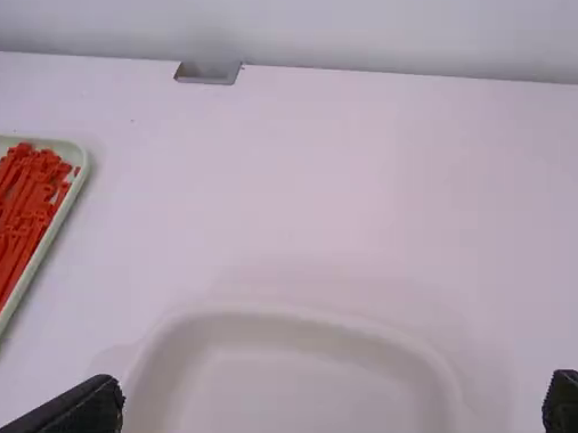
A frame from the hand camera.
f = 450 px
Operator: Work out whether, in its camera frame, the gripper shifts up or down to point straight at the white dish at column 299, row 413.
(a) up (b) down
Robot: b
